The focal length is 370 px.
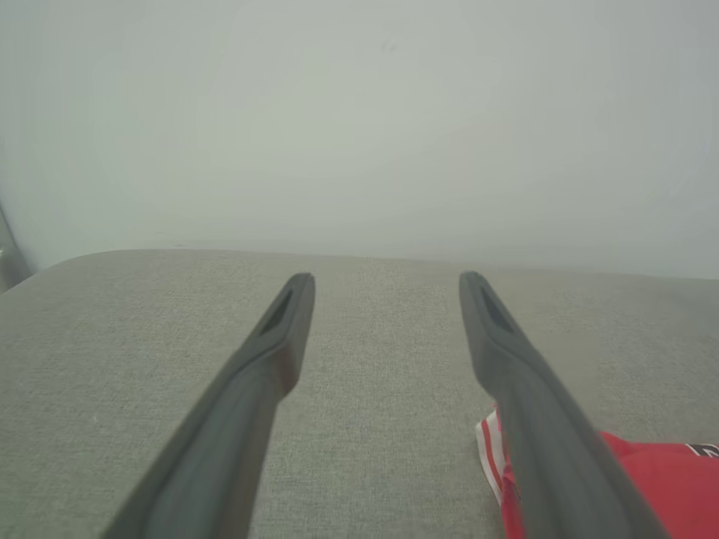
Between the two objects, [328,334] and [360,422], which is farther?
[328,334]

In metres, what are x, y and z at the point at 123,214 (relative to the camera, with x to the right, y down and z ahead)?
(-0.400, -0.095, 0.666)

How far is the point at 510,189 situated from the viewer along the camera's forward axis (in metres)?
0.600

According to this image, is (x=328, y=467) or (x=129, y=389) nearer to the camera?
(x=328, y=467)

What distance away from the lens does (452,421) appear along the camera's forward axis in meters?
0.245

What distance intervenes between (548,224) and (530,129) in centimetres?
17.5

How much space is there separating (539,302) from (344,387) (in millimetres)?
236

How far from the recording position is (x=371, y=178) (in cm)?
60.5

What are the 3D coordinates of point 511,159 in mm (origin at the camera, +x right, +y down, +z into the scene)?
(252, -182, 577)

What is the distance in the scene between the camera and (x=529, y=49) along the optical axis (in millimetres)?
501

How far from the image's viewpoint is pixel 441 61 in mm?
516

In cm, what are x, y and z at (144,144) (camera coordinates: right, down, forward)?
(-33.6, -19.8, 60.4)

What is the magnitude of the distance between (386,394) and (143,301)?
0.251 m

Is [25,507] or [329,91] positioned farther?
[329,91]

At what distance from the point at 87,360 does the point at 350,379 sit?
19.8cm

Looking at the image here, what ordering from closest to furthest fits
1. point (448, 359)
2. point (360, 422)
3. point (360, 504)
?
point (360, 504) < point (360, 422) < point (448, 359)

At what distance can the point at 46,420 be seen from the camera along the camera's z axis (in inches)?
9.78

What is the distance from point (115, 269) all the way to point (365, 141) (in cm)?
37.3

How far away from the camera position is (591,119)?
541 millimetres

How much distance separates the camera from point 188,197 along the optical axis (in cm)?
64.5

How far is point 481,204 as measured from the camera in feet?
2.020

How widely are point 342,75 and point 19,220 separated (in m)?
0.620

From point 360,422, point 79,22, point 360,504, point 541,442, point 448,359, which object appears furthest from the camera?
point 79,22
